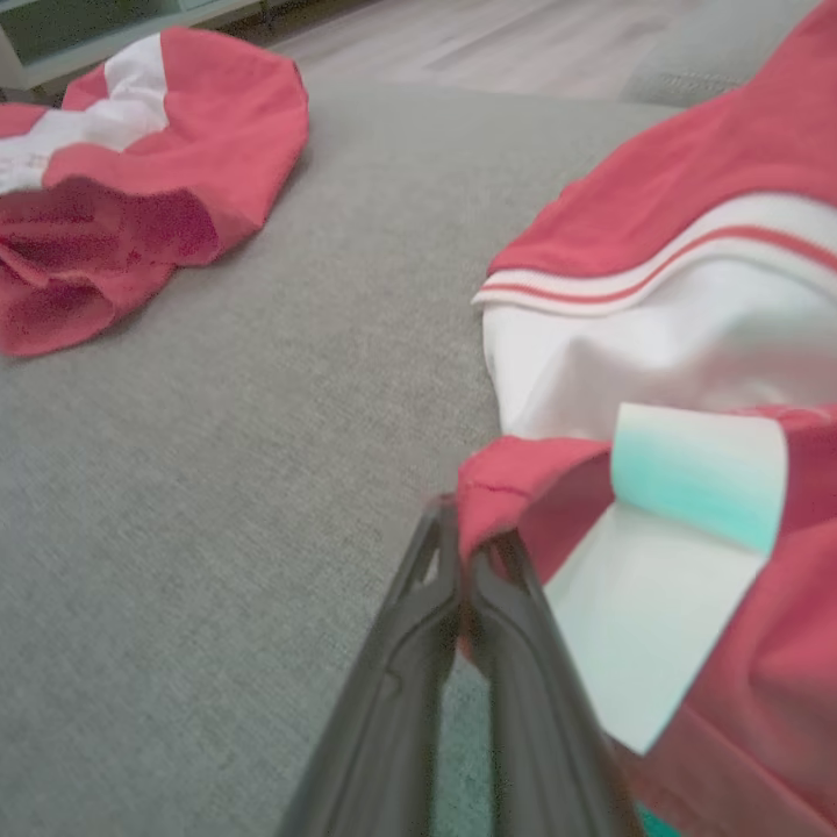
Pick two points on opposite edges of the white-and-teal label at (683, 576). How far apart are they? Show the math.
Actual span ≈ 2.5 cm
Endpoints: (586, 536), (739, 600)
Apparent span = sqrt((739 - 586)^2 + (600 - 536)^2) = 166 px
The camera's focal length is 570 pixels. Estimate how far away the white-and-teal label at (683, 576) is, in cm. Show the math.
Distance from the camera = focal length * actual span / apparent span = 570 * 2.5 / 166 = 8.6 cm
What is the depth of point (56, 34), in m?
1.595
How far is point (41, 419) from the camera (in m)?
0.192
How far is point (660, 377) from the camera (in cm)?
11.8
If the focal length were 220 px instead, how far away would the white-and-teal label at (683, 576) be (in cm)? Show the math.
Distance from the camera = focal length * actual span / apparent span = 220 * 2.5 / 166 = 3.3 cm
